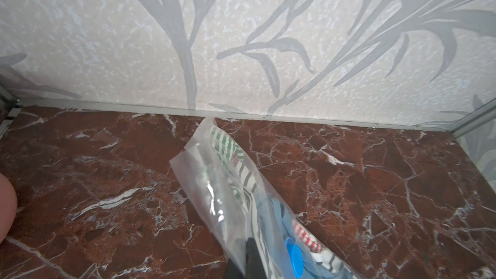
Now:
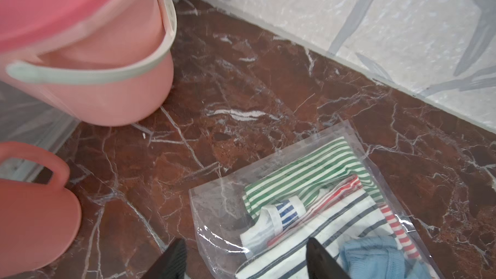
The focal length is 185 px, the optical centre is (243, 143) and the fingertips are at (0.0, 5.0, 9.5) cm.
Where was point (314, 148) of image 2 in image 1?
[193, 198]
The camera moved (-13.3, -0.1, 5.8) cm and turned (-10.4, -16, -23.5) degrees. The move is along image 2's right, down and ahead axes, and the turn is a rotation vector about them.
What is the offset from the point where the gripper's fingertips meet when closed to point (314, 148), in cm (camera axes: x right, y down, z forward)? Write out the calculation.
In image 1: (193, 198)
Lens distortion: small
Without the rotation = (193, 198) rotated by (10.4, 16, 23.5) degrees = (235, 150)
Shift in x = 235 - 314 = -79 px
Pixels from centre = 235 - 243 = -8 px
Depth = (focal length · move right - pixels from centre · move ahead) / shift = (185 · (-13.3) - (-8) · 5.8) / (-79) = (-2460.5 - (-46.4)) / (-79) = -2414.1 / (-79) = 30.6 cm
Right of the camera = (x - centre x) · depth / focal length = (314 - 243) · 30.6 / 185 = 11.7 cm
Down from the camera = (y - centre y) · depth / focal length = (148 - 143) · 30.6 / 185 = 0.8 cm
Offset = (right, down, depth) - fingertips = (11.7, 0.8, 30.6) - (0.0, 5.0, 9.5) = (11.7, -4.2, 21.1) cm
Is that point where the fingertips would close? no
